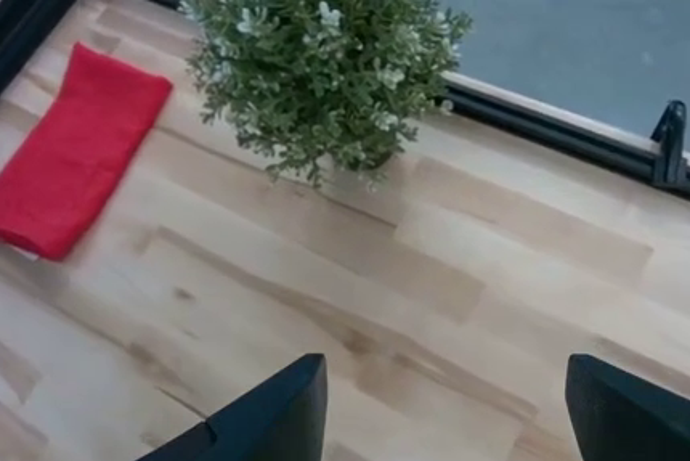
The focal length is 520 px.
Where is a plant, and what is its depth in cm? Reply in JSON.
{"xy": [315, 71], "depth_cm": 33.6}
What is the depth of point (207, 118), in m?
0.385
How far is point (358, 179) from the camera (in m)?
0.506
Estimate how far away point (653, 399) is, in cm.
8.4
